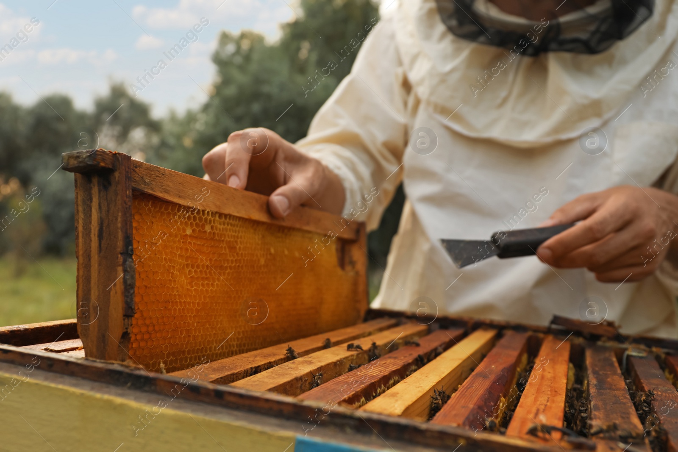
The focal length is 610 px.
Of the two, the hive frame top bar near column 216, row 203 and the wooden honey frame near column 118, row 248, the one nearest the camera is the wooden honey frame.
